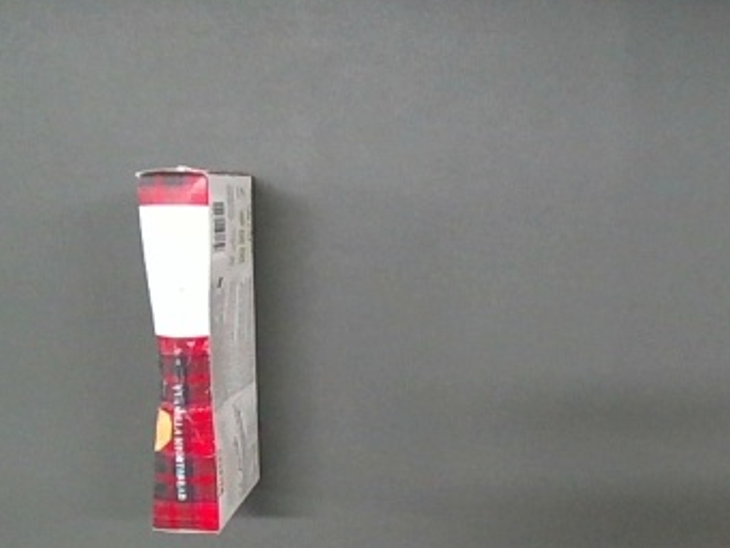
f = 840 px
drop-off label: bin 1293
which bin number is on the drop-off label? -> bin 1293
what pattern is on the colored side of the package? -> It has a red and dark plaid pattern.
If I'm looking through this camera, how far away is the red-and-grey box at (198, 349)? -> approx. 46.5 cm
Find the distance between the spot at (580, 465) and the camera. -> approx. 54.0 cm
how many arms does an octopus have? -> eight
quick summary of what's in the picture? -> A slightly dented shortbread box, plaid on one side and grey on another, sits on a plain dark grey surface.
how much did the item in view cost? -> can't tell from the photo
